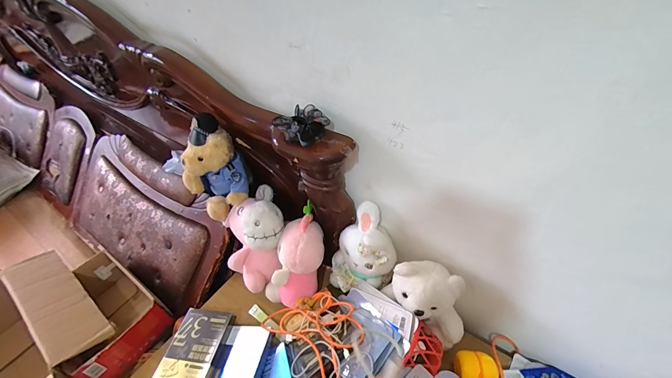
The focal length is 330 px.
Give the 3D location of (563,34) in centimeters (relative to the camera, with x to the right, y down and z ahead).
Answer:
(24.2, -16.3, 35.0)

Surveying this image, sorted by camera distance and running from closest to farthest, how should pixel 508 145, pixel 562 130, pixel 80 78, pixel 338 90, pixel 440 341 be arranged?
pixel 562 130, pixel 508 145, pixel 338 90, pixel 440 341, pixel 80 78

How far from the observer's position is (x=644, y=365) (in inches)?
21.27

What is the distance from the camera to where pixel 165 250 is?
35.64 inches

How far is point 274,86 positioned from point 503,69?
43.3 cm

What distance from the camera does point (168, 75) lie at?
2.654ft

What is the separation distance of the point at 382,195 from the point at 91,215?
986 mm

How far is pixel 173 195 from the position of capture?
3.030ft

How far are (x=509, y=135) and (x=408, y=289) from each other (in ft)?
1.133

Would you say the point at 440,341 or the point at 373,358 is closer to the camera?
the point at 373,358

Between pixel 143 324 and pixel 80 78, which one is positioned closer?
pixel 143 324

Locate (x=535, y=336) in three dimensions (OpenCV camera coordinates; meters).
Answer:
(0.403, 0.296, 0.664)

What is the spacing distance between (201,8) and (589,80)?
0.674 meters

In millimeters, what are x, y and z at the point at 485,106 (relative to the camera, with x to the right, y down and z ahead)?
(198, -109, 435)

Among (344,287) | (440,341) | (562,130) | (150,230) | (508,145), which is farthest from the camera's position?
(150,230)

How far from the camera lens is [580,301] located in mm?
554

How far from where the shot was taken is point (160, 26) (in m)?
0.785

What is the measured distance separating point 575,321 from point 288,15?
721 millimetres

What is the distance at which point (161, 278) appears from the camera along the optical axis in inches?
35.69

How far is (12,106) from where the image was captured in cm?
142.2

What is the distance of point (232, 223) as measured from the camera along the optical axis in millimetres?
793

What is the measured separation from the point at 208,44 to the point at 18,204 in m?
1.207

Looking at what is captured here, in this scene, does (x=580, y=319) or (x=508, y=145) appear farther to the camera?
(x=580, y=319)
